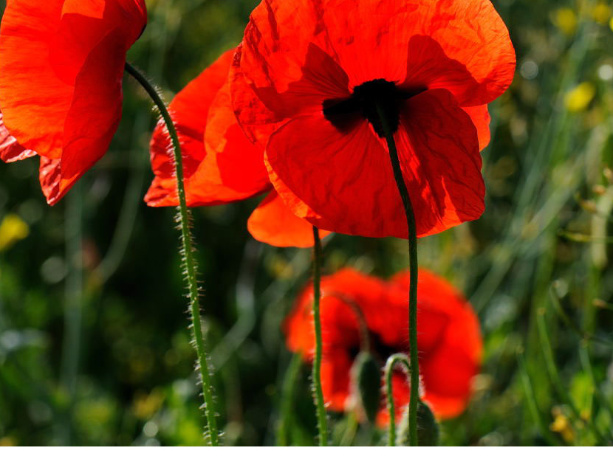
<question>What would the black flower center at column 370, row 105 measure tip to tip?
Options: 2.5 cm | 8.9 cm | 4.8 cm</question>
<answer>2.5 cm</answer>
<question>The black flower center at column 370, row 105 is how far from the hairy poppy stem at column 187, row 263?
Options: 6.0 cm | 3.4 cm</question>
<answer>6.0 cm</answer>
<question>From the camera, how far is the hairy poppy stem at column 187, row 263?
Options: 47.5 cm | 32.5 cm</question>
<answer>32.5 cm</answer>
